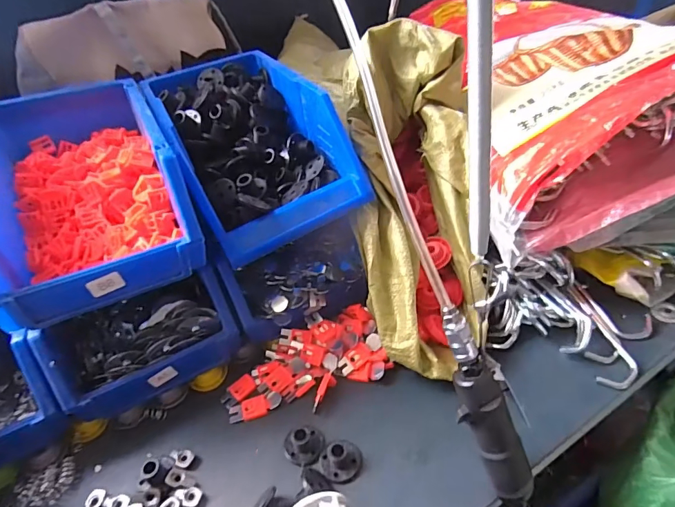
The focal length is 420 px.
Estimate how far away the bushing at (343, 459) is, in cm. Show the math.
Edge pixels: (340, 439), (340, 484)
Actual size ≈ 4.8 cm
Apparent size = 484 − 439 = 45 px
Depth = focal length × actual size ÷ apparent size = 420 × 4.8 ÷ 45 = 44.8 cm
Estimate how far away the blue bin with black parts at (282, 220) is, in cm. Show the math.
Edge pixels: (210, 61), (299, 238)
Actual size ≈ 27.5 cm
Apparent size = √((299 − 210)² + (238 − 61)²) = 198 px
Depth = focal length × actual size ÷ apparent size = 420 × 27.5 ÷ 198 = 58.3 cm
